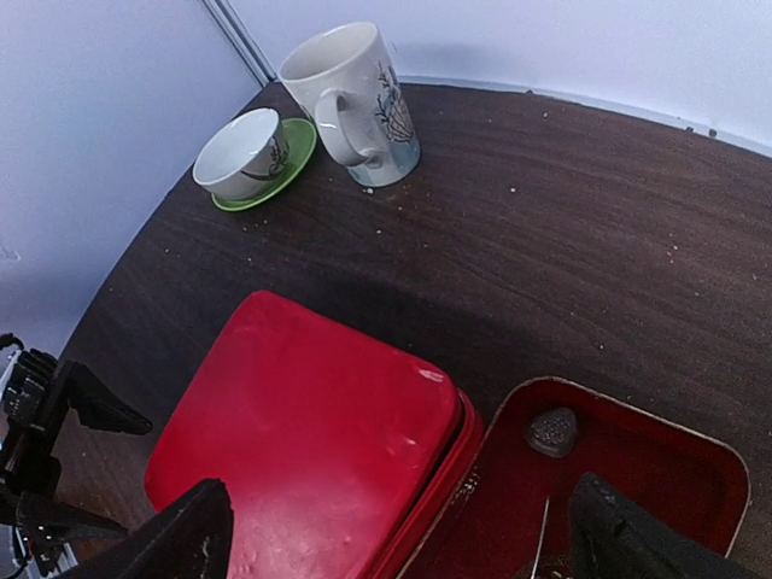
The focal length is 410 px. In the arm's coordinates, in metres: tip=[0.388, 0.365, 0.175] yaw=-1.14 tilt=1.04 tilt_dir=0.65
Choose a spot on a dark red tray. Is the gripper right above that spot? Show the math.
Dark red tray: pixel (712, 465)
Spot straight below the gripper: (493, 513)
Error right in the image ≈ 0.140 m
Error up in the image ≈ 0.002 m
Image right, in the arm's axes = (cos(yaw), sin(yaw)) = (cos(-1.14), sin(-1.14)) = (0.418, -0.909)
Image up, in the arm's axes = (-sin(yaw), cos(yaw)) = (0.909, 0.418)
Move = error right × image right + error up × image up = 0.140 × (0.418, -0.909) + 0.002 × (0.909, 0.418) = (0.060, -0.126) m
Goal = tip + move = (0.388, 0.365) + (0.060, -0.126) = (0.448, 0.239) m
Distance to move = √(0.060² + (-0.126)²) = 0.140 m
Lined up (within 0.02 m)? 0.140 ≥ 0.02, so no
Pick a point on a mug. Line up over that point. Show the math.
Mug: pixel (356, 103)
Spot straight below the gripper: (493, 513)
Error right in the image ≈ -0.049 m
Error up in the image ≈ 0.280 m
Image right, in the arm's axes = (cos(yaw), sin(yaw)) = (cos(-1.14), sin(-1.14)) = (0.418, -0.909)
Image up, in the arm's axes = (-sin(yaw), cos(yaw)) = (0.909, 0.418)
Move = error right × image right + error up × image up = -0.049 × (0.418, -0.909) + 0.280 × (0.909, 0.418) = (0.234, 0.162) m
Goal = tip + move = (0.388, 0.365) + (0.234, 0.162) = (0.622, 0.527) m
Distance to move = √(0.234² + 0.162²) = 0.285 m
Lined up already (within 0.02 m)? 0.285 ≥ 0.02, so no
